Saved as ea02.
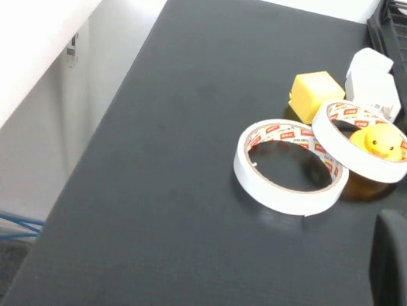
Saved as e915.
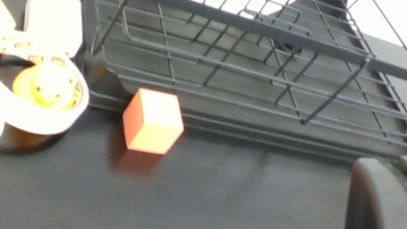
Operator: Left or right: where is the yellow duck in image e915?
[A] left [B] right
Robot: [A]
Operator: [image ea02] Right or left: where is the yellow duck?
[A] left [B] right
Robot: [B]
